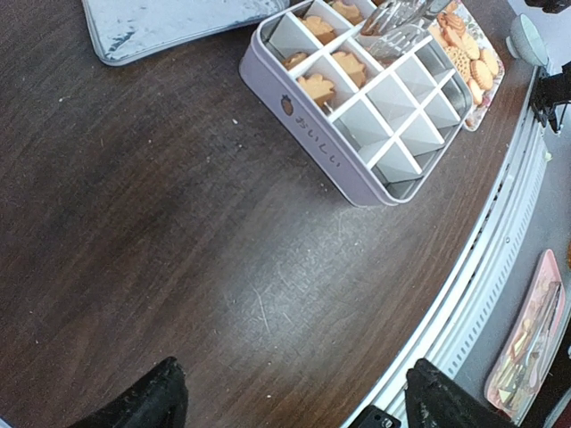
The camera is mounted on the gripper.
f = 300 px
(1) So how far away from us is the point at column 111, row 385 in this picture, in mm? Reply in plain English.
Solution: The point at column 111, row 385 appears at a camera distance of 196 millimetres.
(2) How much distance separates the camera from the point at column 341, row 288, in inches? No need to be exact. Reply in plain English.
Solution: The point at column 341, row 288 lies at roughly 11 inches from the camera.
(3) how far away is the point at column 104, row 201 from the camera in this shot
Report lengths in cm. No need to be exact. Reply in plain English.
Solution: The point at column 104, row 201 has a depth from the camera of 20 centimetres.
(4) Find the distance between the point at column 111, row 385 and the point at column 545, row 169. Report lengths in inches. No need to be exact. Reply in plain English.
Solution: The distance of the point at column 111, row 385 from the point at column 545, row 169 is about 29 inches.
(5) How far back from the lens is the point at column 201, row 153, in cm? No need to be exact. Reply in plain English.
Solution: Along the camera's viewing axis, the point at column 201, row 153 is 23 centimetres out.
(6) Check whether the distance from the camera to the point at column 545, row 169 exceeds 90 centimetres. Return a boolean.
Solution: False
